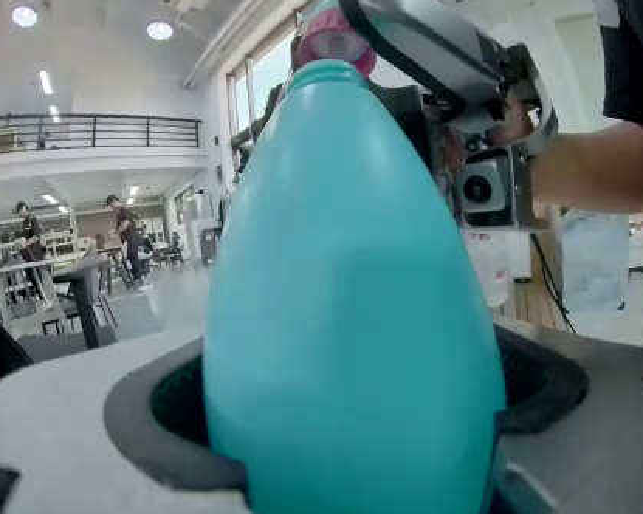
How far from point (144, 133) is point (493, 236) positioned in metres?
6.680

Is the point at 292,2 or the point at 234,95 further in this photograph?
the point at 234,95

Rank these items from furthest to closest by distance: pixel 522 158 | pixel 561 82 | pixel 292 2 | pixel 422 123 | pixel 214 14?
pixel 214 14, pixel 292 2, pixel 561 82, pixel 422 123, pixel 522 158

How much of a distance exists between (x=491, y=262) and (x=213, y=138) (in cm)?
594.2

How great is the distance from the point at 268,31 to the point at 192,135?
3.197 m

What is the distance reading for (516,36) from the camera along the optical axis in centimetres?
103.6

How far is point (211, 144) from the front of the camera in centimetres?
505.6

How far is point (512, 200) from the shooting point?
0.101m

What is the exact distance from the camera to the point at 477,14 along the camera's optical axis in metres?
1.146

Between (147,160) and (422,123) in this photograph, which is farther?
(147,160)

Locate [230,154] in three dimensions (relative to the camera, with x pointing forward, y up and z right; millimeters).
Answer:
(4948, 2282, -2169)

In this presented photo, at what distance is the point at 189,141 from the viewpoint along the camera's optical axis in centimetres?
517.2

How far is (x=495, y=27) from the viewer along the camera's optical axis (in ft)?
3.656

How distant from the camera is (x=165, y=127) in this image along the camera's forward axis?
468.1 cm

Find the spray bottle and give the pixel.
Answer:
[354, 325]

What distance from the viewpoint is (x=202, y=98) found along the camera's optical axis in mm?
4990

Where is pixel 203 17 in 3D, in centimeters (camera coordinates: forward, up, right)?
(318.7, 483.0, -278.1)
